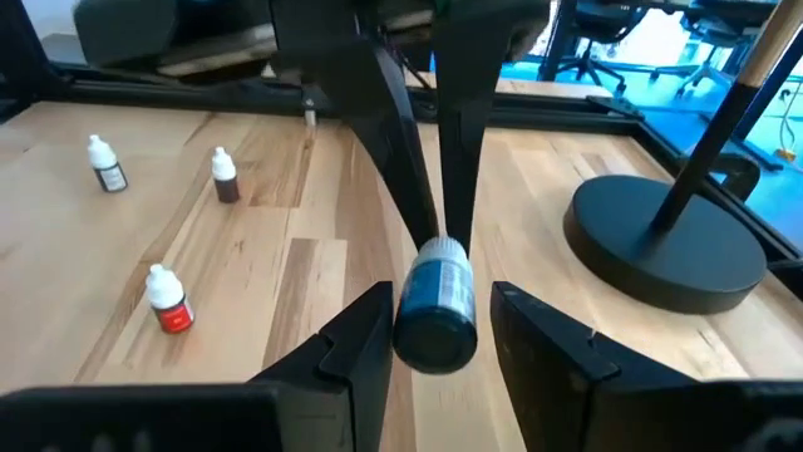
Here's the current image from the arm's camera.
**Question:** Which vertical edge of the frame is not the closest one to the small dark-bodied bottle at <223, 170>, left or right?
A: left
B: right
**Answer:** B

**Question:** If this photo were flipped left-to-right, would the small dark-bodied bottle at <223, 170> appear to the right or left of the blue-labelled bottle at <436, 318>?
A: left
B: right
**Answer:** B

